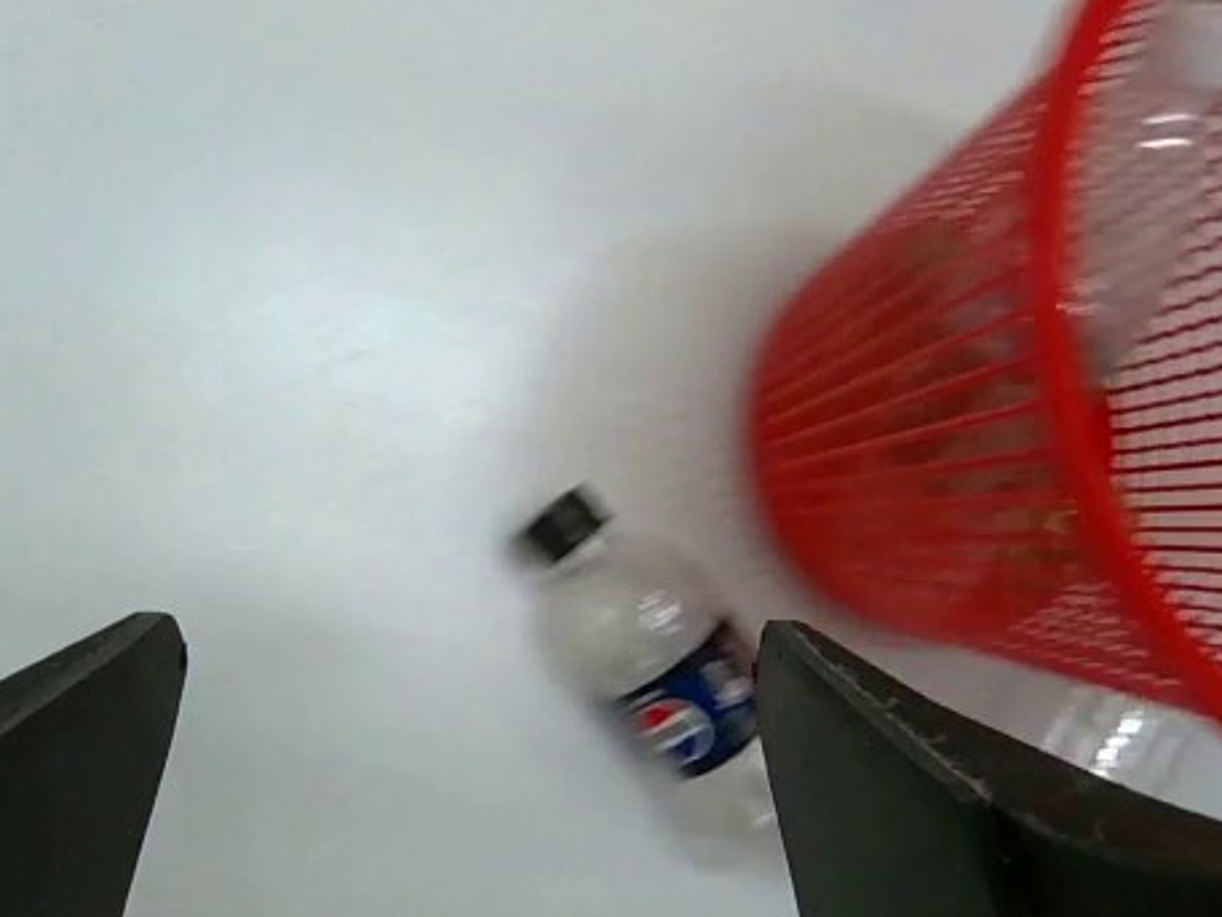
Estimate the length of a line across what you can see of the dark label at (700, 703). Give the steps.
Physical size ~ 3.9 cm
Edges: (673, 666), (737, 752)
Size in pixels = sqrt((737 - 673)**2 + (752 - 666)**2) = 107 px
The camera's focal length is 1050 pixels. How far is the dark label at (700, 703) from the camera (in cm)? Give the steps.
Depth = focal length * physical size / size in pixels = 1050 * 3.9 / 107 = 38.3 cm
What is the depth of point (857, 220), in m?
0.463
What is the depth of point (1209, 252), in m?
0.407
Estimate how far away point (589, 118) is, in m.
0.436
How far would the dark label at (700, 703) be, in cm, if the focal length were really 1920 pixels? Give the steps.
Depth = focal length * physical size / size in pixels = 1920 * 3.9 / 107 = 70.0 cm
